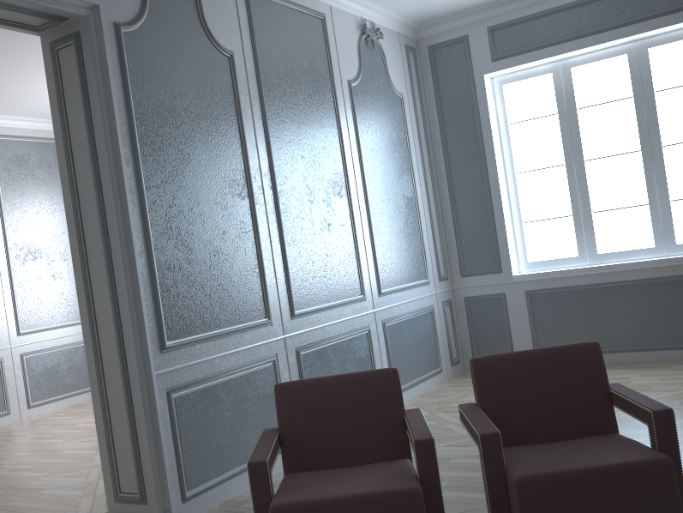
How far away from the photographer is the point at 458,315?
6.07 m

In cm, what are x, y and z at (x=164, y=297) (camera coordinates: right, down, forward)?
(-78, 18, 331)

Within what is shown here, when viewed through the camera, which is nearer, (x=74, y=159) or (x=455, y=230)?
(x=74, y=159)

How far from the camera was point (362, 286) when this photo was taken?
482 centimetres

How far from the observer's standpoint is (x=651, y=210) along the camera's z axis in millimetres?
5456

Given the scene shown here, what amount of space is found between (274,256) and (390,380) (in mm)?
1543

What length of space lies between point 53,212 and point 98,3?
177 inches

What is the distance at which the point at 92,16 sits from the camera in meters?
3.16

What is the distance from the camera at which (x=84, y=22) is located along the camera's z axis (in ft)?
10.4

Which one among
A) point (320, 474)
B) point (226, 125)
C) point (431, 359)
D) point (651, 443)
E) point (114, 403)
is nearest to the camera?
point (651, 443)

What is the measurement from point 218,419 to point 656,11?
13.1ft

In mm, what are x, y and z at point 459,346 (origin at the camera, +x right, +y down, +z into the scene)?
(937, 710, 6055)

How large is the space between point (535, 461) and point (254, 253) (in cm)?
204

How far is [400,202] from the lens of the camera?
215 inches

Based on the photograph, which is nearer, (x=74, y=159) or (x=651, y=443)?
(x=651, y=443)

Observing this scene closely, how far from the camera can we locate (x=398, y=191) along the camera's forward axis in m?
5.45

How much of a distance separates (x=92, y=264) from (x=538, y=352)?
1.87 metres

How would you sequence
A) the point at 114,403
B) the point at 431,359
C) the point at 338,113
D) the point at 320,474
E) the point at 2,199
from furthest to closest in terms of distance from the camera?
the point at 2,199
the point at 431,359
the point at 338,113
the point at 114,403
the point at 320,474

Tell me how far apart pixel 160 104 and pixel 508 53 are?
3.17 m

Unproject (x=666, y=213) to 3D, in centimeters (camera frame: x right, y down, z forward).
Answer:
(228, -30, 541)

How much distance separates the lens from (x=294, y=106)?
4.41 m

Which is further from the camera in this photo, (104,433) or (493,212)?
(493,212)

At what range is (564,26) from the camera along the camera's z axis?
5.50 meters
